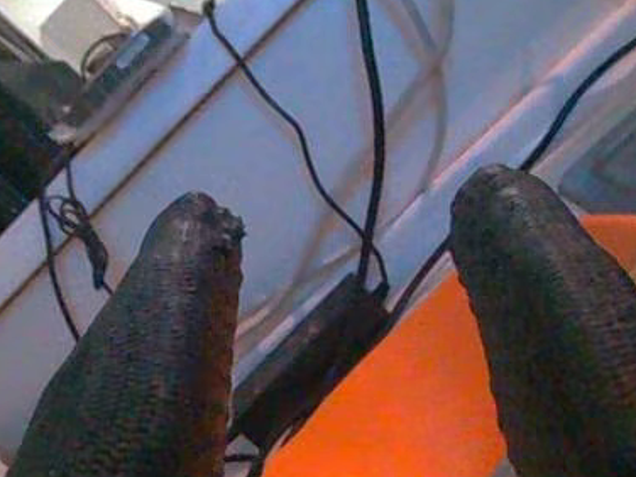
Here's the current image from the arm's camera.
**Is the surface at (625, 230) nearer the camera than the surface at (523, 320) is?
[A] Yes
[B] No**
B

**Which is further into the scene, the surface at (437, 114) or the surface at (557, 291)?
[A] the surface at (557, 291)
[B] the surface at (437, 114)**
B

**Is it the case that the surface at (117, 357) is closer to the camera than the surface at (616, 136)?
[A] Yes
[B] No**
A

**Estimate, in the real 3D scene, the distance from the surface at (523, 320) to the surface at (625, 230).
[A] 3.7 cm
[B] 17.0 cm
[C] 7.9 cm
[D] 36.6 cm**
B

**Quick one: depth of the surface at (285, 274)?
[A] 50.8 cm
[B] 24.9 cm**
A

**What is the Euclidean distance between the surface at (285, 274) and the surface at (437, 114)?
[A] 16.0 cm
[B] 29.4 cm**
A

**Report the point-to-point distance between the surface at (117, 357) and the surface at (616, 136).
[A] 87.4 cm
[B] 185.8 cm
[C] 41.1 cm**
C

